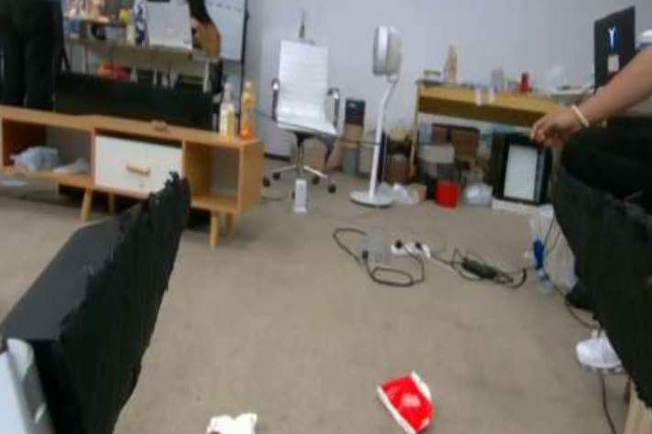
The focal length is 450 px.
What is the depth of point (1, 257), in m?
1.722
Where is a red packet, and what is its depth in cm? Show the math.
Location: (406, 396)
Opposite edges: (394, 380), (428, 425)
Span in pixels = √((428 − 394)² + (425 − 380)²) = 56 px
True span ≈ 13.9 cm
Distance = focal length × true span / span in pixels = 450 × 13.9 / 56 = 111.7 cm
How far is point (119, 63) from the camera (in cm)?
357.9
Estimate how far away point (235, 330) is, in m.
1.434
